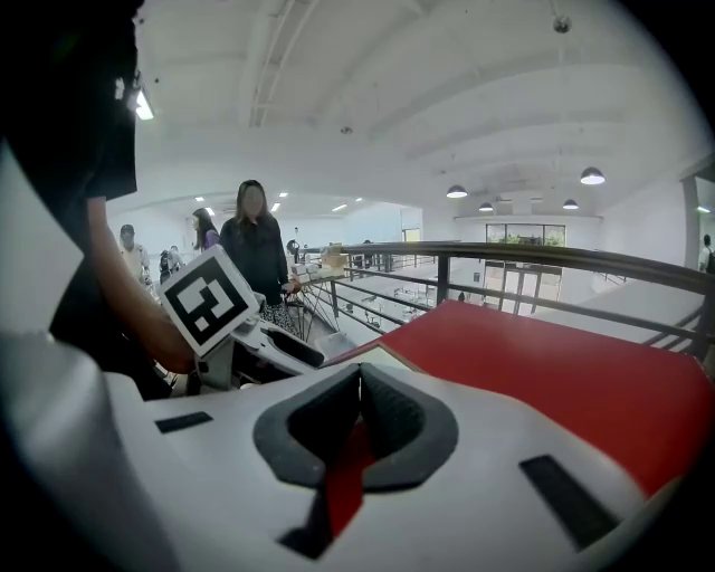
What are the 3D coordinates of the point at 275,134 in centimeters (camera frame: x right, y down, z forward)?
(-168.1, -296.4, 257.5)

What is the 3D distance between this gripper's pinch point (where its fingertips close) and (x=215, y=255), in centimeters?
13.0

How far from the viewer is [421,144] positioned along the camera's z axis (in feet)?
11.22

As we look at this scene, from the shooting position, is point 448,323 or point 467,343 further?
point 448,323

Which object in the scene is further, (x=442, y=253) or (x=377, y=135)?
(x=377, y=135)

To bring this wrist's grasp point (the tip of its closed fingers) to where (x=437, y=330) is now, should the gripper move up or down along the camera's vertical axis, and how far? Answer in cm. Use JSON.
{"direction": "down", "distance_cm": 11.9}

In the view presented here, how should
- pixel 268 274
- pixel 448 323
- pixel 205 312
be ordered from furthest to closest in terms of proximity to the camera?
pixel 268 274
pixel 448 323
pixel 205 312

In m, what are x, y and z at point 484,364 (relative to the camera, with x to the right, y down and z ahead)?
(0.317, 0.213, 0.337)

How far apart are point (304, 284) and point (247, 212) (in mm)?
739

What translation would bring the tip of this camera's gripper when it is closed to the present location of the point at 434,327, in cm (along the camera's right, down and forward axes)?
(27.3, 11.5, 44.0)

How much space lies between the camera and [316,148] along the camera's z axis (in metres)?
3.27

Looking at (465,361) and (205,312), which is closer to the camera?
(205,312)

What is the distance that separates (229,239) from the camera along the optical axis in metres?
1.01

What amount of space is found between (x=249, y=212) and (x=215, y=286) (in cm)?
125.0

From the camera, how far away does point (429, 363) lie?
1.231ft

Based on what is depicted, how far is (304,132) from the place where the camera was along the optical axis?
2777 mm

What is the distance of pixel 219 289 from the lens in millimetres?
111

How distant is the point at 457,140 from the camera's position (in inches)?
118.64

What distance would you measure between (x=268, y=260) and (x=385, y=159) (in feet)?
14.80

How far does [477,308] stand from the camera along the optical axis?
0.65m

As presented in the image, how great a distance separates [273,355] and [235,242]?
1.23m

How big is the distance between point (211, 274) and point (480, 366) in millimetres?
524

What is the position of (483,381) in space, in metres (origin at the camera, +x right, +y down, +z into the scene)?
(0.279, 0.226, 0.289)

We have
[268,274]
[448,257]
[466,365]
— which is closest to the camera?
[466,365]

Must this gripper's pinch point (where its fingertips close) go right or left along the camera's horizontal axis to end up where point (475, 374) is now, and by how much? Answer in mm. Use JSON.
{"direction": "right", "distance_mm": 279}

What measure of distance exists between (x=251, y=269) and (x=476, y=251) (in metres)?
1.40

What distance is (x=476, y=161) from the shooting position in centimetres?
363.0
